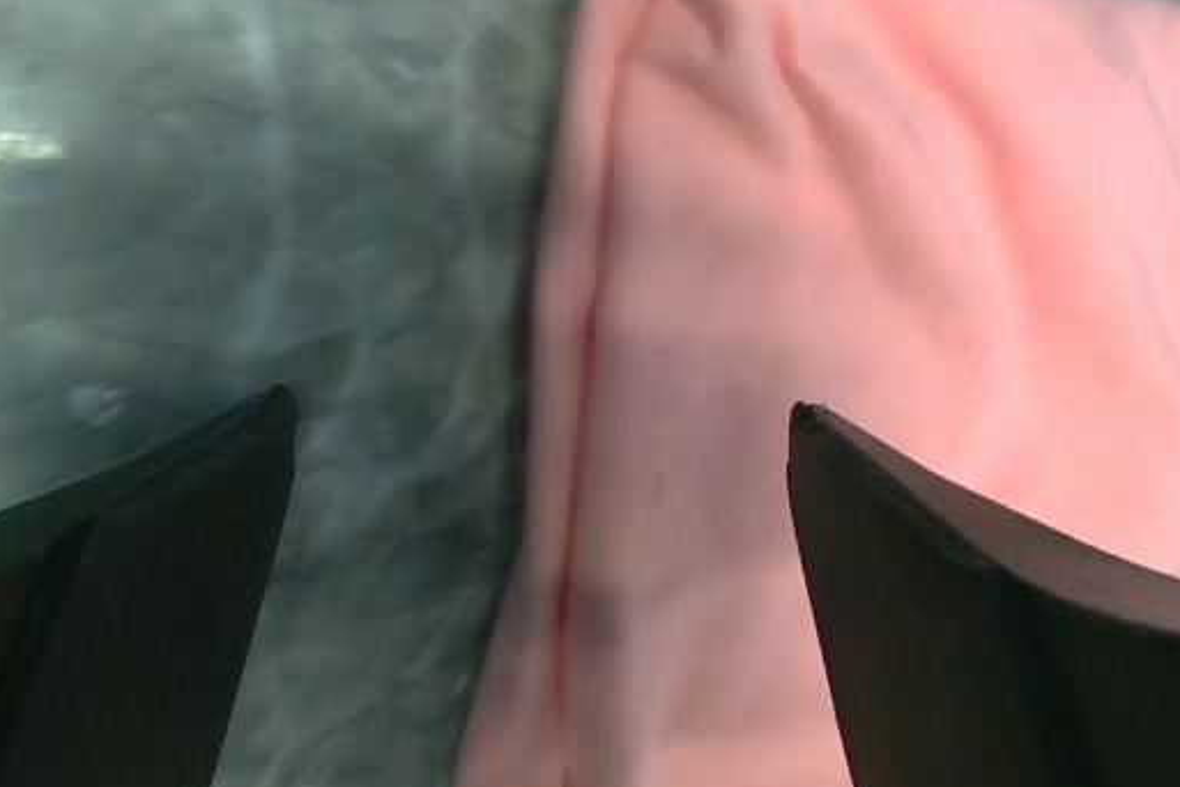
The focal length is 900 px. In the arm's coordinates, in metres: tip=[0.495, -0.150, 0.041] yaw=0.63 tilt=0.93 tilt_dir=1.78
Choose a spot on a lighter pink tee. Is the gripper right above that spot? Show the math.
Lighter pink tee: pixel (923, 185)
Spot straight below the gripper: (483, 398)
Error right in the picture ≈ 0.089 m
Error up in the picture ≈ 0.043 m
Picture right, in the arm's axes = (cos(yaw), sin(yaw)) = (cos(0.63), sin(0.63)) = (0.808, 0.589)
Picture up, in the arm's axes = (-sin(yaw), cos(yaw)) = (-0.589, 0.808)
Move = error right · picture right + error up · picture up = 0.089 · (0.808, 0.589) + 0.043 · (-0.589, 0.808) = (0.047, 0.087) m
New position = tip + move = (0.495, -0.150) + (0.047, 0.087) = (0.542, -0.063) m
Length of the move = √(0.047² + 0.087²) = 0.099 m
Lined up (within 0.02 m)? 0.099 ≥ 0.02, so no
